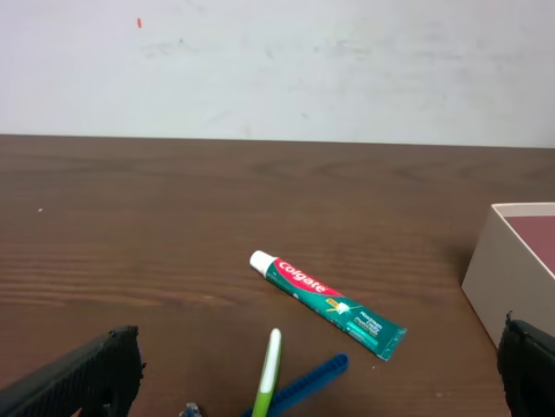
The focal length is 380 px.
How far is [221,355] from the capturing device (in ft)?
0.92

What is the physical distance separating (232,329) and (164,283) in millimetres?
83

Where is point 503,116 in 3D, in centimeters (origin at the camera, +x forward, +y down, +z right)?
(57.0, -14.8, 36.4)

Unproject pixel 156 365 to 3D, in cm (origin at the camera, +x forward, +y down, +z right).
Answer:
(27.3, 11.1, -8.5)

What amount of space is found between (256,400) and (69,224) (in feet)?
0.95

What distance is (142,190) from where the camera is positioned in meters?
0.48

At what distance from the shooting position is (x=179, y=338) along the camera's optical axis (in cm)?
29.3

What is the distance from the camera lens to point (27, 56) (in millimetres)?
553

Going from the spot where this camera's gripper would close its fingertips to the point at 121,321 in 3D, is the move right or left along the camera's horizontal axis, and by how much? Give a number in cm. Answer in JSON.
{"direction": "left", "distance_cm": 13.0}

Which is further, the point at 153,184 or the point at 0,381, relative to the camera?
the point at 153,184

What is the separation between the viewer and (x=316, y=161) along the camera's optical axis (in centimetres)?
54.7

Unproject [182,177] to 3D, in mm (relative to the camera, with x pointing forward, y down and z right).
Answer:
(505, -40, -123)

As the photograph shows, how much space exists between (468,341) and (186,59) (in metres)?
0.50

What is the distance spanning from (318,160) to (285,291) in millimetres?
273

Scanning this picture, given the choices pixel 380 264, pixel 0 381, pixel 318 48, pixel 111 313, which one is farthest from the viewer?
pixel 318 48

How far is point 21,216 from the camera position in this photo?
0.43 metres

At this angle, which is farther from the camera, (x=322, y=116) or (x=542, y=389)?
(x=322, y=116)

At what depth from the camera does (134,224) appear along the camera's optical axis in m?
0.42

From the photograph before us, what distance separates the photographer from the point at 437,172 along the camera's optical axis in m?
0.52

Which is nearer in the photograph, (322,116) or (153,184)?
(153,184)

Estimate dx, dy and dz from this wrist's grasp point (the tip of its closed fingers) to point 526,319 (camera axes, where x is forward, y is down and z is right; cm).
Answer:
(14.8, 4.2, 16.4)

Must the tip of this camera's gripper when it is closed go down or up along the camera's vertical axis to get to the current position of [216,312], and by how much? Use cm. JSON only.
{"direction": "down", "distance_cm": 5.1}

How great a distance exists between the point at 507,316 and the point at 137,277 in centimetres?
30.9

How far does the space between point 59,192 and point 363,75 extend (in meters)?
0.43

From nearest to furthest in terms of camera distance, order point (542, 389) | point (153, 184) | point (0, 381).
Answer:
point (542, 389), point (0, 381), point (153, 184)

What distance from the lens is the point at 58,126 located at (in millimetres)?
610

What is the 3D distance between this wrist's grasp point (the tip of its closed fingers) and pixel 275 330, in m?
0.19
